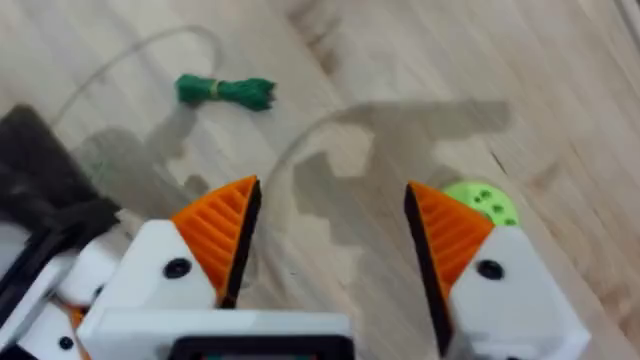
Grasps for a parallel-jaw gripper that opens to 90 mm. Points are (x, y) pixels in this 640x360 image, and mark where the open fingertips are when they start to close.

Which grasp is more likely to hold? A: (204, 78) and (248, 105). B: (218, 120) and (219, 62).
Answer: B

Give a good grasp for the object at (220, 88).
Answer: [[224, 112], [226, 71]]

